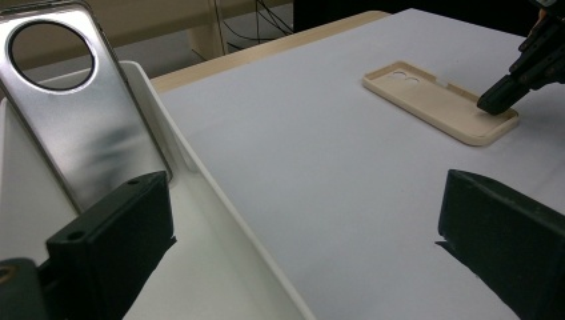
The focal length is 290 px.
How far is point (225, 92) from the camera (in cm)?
39.0
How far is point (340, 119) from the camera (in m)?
0.337
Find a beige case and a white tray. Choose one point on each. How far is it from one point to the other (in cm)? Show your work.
Beige case: at (440, 103), depth ≈ 35.1 cm
White tray: at (219, 280), depth ≈ 20.2 cm
Offset in the image plane ≈ 28.3 cm
Depth offset = 35.1 - 20.2 = 14.9 cm
Total distance = √(offset in the image plane² + depth offset²) = √(28.3² + 14.9²) = 32.0 cm
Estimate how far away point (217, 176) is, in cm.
27.6
